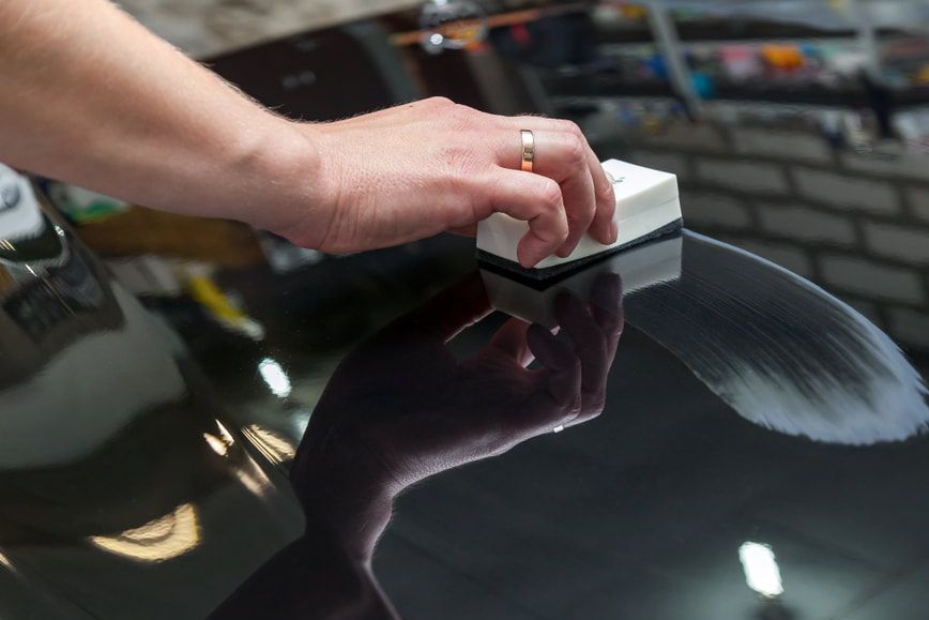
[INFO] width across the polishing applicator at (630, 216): 0.039 m
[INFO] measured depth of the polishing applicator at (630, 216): 0.782 m
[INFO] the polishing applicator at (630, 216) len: 0.085 m
